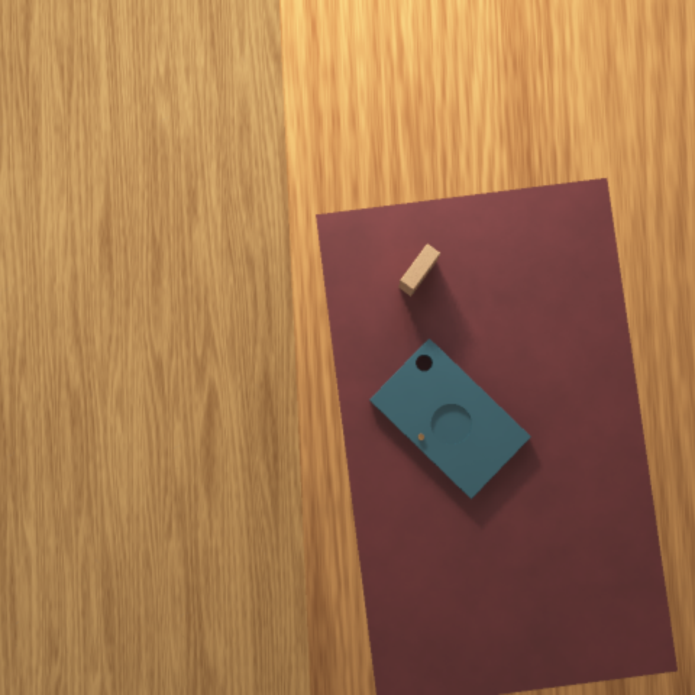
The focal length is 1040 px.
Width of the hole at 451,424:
4.2 centimeters
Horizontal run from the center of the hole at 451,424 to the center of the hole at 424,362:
6.8 centimeters
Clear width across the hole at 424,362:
1.7 centimeters
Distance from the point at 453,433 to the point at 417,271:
17.1 centimeters
